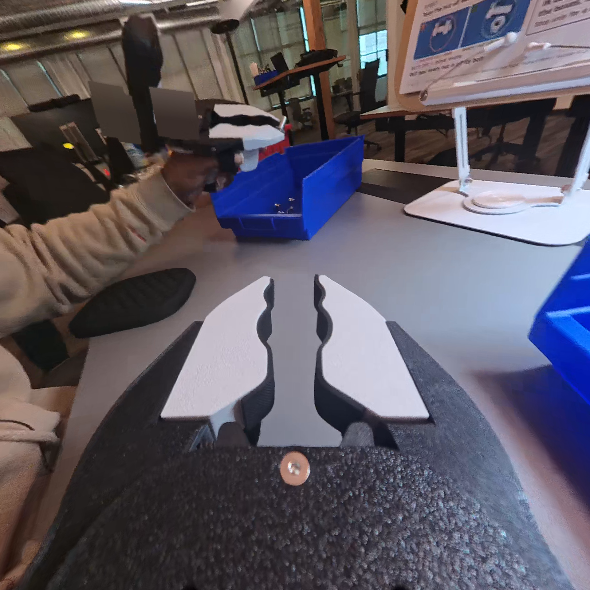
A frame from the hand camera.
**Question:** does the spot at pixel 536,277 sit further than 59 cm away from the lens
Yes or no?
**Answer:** No.

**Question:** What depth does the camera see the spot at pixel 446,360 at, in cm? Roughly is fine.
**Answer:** Approximately 21 cm.

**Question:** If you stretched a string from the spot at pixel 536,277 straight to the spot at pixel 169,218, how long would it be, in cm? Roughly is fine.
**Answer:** 47 cm

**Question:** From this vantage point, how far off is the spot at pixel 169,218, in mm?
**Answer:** That's 380 mm.

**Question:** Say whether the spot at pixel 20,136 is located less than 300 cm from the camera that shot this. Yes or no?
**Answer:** No.

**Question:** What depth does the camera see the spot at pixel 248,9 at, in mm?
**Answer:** Its depth is about 4726 mm.

